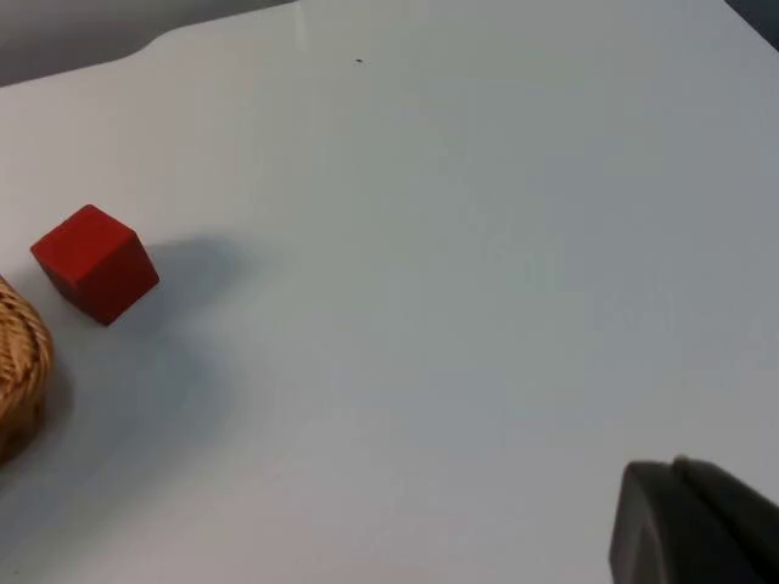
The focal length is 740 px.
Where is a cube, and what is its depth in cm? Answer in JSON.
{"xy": [96, 262], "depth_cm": 46.4}
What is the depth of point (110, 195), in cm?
57.4
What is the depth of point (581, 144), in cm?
55.8
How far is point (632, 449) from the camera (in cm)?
41.0
